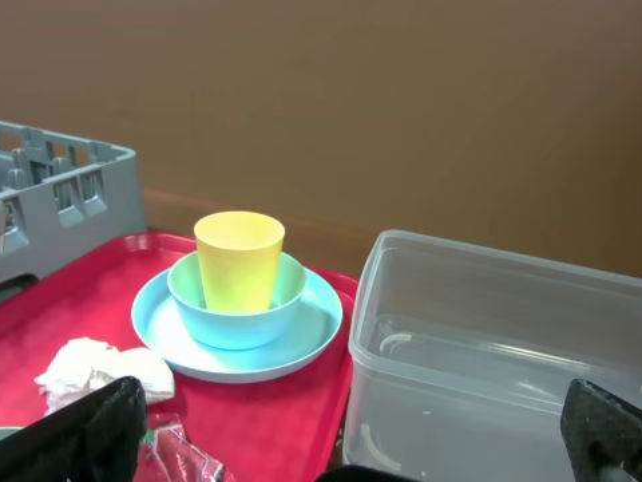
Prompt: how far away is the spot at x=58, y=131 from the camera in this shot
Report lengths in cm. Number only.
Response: 69.8

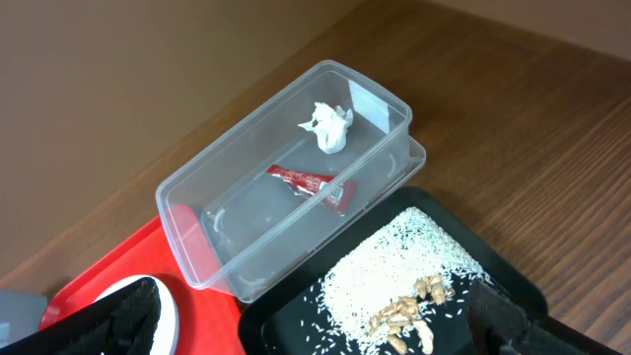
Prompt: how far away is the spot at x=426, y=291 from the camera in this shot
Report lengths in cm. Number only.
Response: 34.6

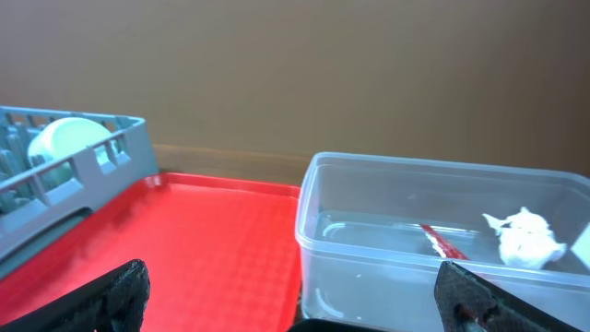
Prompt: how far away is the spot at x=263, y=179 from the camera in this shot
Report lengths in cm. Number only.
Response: 53.6

